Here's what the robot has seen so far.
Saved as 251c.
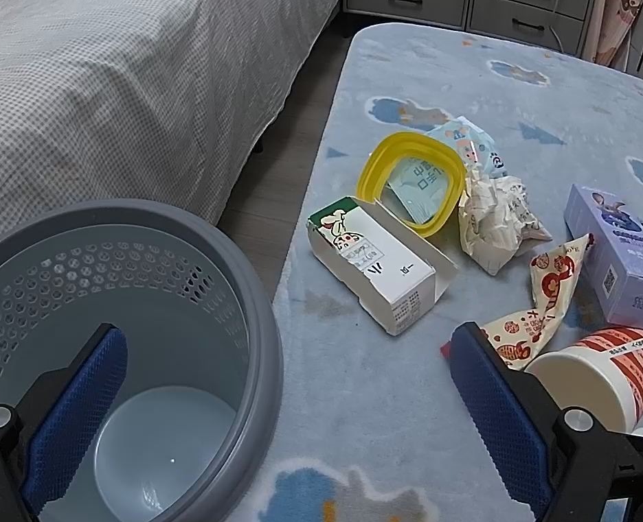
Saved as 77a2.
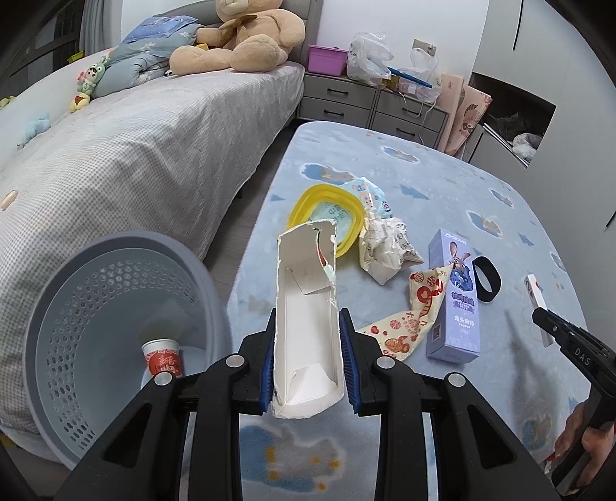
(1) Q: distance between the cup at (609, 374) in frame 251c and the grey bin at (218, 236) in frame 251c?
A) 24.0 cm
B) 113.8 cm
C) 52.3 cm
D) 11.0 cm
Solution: A)
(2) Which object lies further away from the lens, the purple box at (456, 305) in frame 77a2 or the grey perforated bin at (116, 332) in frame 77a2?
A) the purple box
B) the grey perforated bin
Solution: B)
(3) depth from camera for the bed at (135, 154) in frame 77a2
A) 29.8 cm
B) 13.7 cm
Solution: A)
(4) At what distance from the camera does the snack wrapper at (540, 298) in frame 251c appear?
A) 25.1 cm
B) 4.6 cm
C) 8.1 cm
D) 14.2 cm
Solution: A)
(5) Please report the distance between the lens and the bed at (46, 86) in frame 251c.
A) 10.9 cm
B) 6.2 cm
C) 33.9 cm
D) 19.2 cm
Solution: C)
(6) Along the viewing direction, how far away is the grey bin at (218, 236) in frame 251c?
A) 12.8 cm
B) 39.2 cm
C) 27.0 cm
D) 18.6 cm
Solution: C)
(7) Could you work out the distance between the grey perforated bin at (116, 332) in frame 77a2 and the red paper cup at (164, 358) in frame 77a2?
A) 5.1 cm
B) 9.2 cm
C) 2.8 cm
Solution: B)
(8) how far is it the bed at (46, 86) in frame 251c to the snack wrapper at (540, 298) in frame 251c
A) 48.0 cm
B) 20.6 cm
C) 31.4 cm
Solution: A)
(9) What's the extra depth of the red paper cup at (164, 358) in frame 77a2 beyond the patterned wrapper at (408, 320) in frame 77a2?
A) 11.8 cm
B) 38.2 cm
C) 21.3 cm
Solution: A)
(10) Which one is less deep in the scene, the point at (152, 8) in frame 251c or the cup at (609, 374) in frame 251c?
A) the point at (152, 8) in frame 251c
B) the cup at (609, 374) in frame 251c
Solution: B)
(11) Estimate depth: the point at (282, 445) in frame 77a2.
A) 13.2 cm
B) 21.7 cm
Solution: A)
